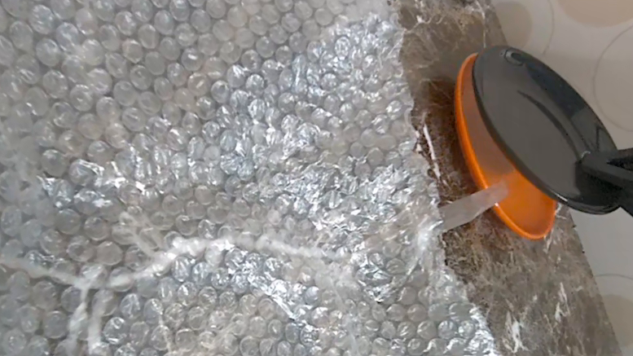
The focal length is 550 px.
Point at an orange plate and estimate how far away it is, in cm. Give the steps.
Pixel: (525, 208)
Edges: (456, 86), (541, 239)
Size in the image = √((541 − 456)² + (239 − 86)²) = 175 px
Physical size ≈ 13.6 cm
Distance = focal length × physical size / size in the image = 550 × 13.6 / 175 = 42.7 cm
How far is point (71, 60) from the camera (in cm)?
21.9
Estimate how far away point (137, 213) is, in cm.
22.1
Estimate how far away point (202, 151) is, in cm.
25.2
